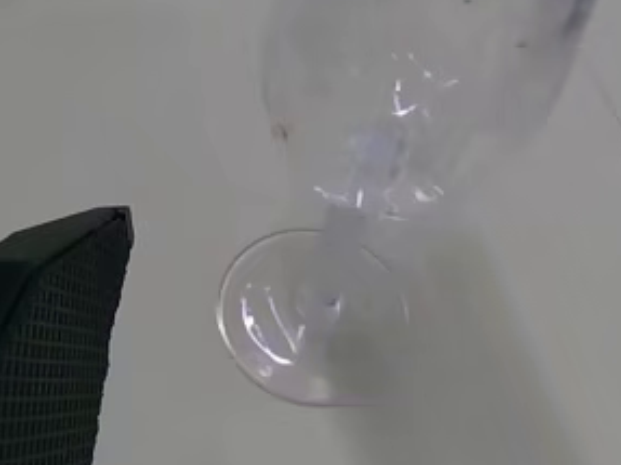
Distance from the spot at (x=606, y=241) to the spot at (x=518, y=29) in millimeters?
My estimate is 210 millimeters.
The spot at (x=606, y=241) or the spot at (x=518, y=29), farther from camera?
That's the spot at (x=606, y=241).
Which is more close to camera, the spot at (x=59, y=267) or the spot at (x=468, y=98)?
The spot at (x=59, y=267), it seems.
